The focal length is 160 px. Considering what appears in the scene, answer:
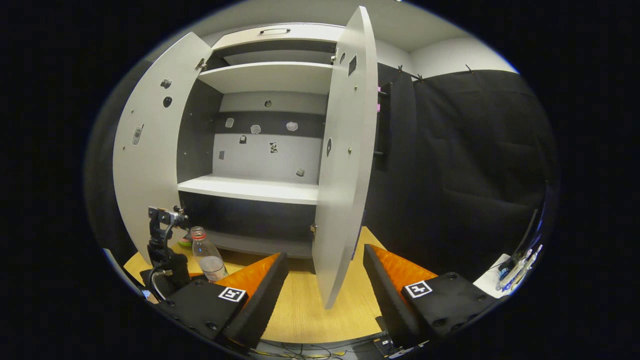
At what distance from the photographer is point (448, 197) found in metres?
0.715

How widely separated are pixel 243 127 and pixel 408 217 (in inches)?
45.57

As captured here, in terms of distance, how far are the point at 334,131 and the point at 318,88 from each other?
0.385 metres

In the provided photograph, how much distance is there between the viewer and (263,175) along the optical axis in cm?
66.2

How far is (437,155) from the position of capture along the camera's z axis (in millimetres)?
796

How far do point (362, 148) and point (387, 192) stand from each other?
0.912 m

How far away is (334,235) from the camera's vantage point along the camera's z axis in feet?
0.801

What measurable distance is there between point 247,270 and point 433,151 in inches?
43.47

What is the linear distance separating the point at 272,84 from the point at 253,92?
5.73 inches

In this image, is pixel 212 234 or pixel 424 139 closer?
pixel 212 234

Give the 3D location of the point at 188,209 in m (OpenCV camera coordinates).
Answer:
(-0.478, 0.103, 0.426)

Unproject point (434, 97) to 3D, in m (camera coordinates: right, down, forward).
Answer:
(0.797, -0.692, 0.748)

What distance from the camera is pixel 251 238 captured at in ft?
1.733

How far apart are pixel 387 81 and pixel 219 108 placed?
107.6 cm

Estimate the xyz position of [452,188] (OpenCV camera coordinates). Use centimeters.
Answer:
(76.3, 2.8, 69.8)

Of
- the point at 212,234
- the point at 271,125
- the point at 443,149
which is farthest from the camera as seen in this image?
the point at 443,149

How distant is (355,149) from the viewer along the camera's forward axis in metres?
0.182

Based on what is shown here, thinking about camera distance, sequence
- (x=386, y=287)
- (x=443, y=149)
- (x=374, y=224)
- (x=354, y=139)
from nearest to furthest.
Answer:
1. (x=386, y=287)
2. (x=354, y=139)
3. (x=443, y=149)
4. (x=374, y=224)

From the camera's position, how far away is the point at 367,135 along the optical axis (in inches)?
6.42

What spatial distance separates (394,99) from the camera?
0.869m

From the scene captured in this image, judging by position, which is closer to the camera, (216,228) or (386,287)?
(386,287)

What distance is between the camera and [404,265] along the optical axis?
95 millimetres

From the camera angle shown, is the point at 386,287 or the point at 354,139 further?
the point at 354,139
